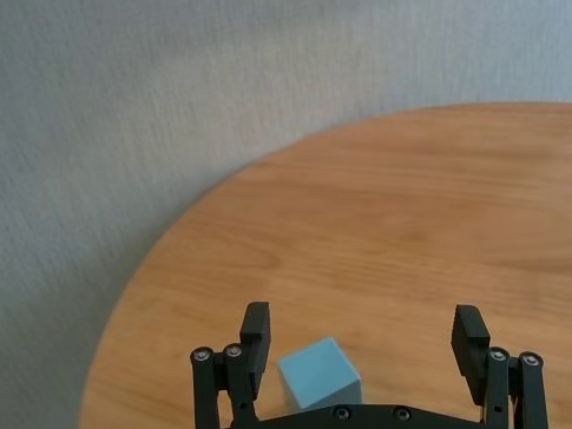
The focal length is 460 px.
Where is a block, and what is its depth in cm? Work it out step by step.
Position in the image: (317, 374)
Edges: (284, 387), (354, 367)
Size in the image = sqrt((354 - 284)^2 + (387 - 367)^2) = 73 px
Real size ≈ 3.3 cm
Distance = focal length * real size / size in the image = 460 * 3.3 / 73 = 20.8 cm
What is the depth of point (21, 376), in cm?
39.1
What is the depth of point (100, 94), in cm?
36.0
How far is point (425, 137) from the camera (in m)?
0.485
